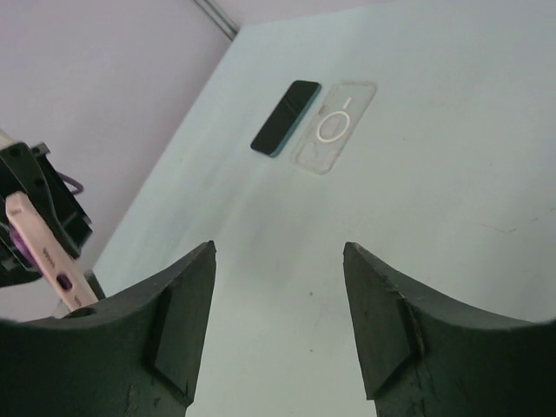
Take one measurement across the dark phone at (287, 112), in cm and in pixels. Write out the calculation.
True size ≈ 14.4 cm
Edge pixels: (262, 152), (309, 81)
Size in the image = √((309 − 262)² + (152 − 81)²) = 85 px
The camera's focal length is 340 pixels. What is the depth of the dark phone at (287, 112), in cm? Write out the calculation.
Distance from the camera = focal length × true size ÷ size in the image = 340 × 14.4 ÷ 85 = 57.6 cm
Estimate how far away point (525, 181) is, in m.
0.31
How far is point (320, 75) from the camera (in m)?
0.57
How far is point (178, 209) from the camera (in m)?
0.67
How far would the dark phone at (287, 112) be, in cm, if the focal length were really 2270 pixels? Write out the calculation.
Distance from the camera = focal length × true size ÷ size in the image = 2270 × 14.4 ÷ 85 = 384.6 cm
